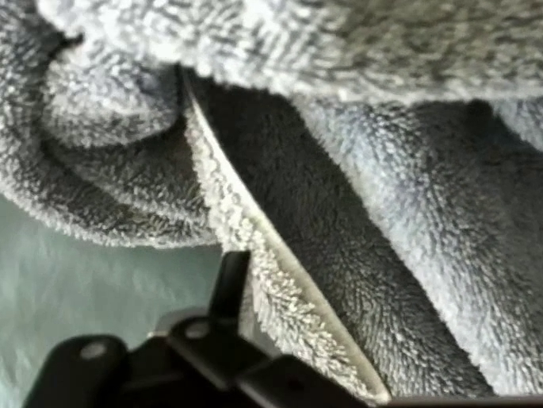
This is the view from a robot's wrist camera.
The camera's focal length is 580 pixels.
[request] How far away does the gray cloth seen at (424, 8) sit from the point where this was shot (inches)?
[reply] 4.2 in
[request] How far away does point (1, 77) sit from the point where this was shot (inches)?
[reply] 5.9 in
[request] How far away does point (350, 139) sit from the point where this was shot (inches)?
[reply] 6.5 in
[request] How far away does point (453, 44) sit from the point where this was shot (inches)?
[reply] 4.4 in
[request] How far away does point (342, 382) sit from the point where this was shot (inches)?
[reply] 7.5 in
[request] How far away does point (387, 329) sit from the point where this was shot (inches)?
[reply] 7.3 in
